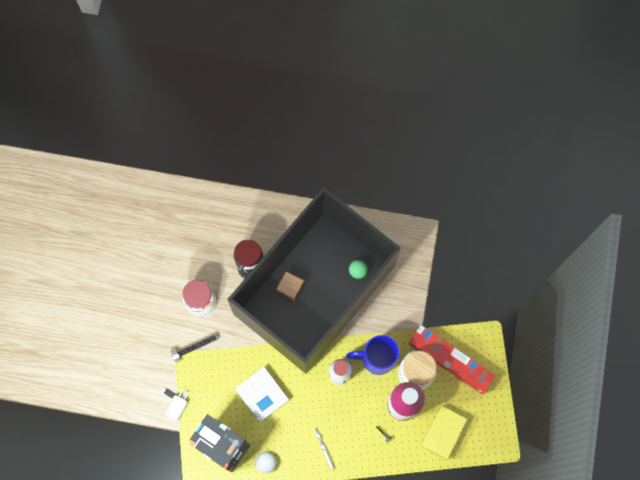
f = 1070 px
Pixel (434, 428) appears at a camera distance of 2.2 m.
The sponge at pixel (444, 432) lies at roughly 2.2 m from the camera.
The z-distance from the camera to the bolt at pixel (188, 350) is 2.2 m.
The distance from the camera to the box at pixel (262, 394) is 2.2 m.
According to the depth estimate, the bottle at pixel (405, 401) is 2.0 m from the camera.
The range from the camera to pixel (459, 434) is 2.2 m.
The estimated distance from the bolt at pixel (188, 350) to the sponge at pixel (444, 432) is 0.6 m.
